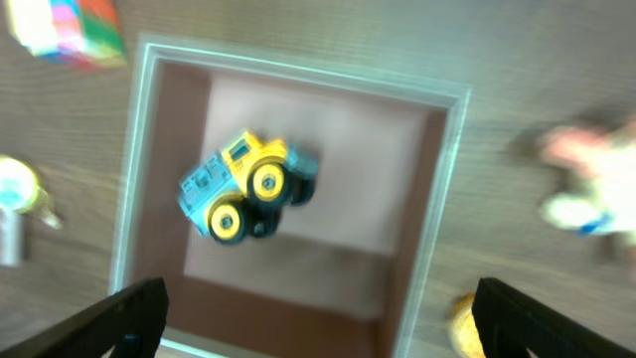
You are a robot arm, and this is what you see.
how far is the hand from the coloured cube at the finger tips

11.5 inches

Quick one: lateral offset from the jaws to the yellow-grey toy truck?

1.7 inches to the left

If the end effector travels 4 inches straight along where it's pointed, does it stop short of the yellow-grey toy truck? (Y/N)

Y

